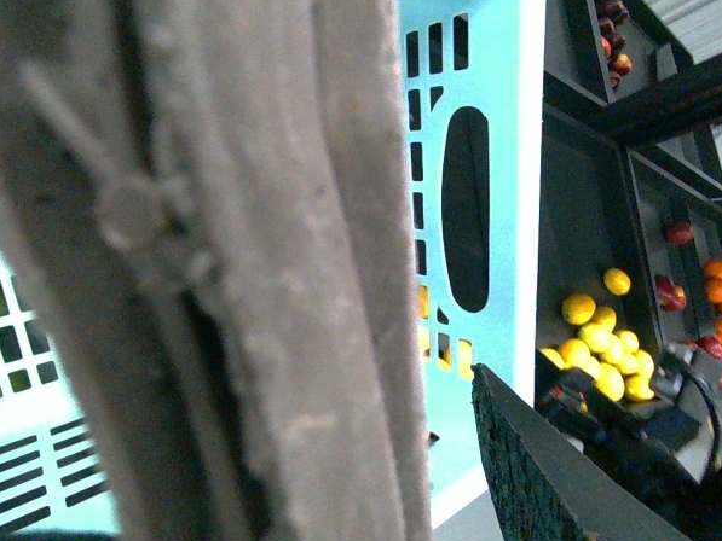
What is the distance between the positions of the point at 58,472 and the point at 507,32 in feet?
1.061

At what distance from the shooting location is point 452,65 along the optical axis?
9.80 inches

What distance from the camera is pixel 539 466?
0.071 m

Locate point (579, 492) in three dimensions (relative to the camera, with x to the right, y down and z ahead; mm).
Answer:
(30, 31, 66)

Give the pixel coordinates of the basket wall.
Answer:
(486,122)

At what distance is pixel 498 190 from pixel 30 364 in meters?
0.269

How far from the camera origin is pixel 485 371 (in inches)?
3.77

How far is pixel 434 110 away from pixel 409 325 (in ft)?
0.678

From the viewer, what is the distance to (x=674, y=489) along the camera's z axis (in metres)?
0.269

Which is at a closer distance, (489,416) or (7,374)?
(489,416)

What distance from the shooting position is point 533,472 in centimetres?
7.2

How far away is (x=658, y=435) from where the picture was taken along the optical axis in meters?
0.295

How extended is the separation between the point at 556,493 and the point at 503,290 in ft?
0.626

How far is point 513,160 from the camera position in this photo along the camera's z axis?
23.3 centimetres

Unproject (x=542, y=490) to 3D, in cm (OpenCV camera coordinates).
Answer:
(2.7, 3.2, 7.0)

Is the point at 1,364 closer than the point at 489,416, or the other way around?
the point at 489,416

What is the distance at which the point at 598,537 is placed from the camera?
59 millimetres

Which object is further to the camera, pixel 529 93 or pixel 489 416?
pixel 529 93
